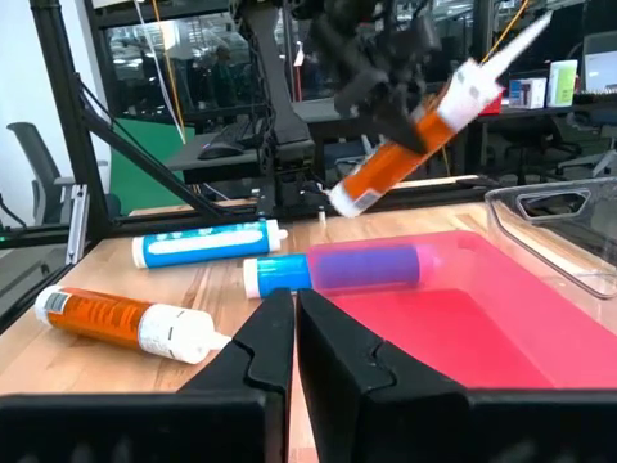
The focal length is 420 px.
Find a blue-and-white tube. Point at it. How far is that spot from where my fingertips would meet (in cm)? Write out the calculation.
Where the fingertips would meet: at (299, 302), depth ≈ 10.9 cm
Blue-and-white tube: at (202, 245), depth ≈ 60.4 cm
Forward = object depth - fingertip depth = 60.4 - 10.9 = 49.5 cm
Right of the fingertips ≈ -9.3 cm
Down from the fingertips ≈ 0.1 cm
Total distance = sqrt(forward^2 + right^2 + down^2) = sqrt(49.5^2 + (-9.3)^2 + 0.1^2) = 50.4 cm
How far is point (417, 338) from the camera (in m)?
0.389
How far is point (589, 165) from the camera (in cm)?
318.3
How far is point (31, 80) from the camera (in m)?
3.267
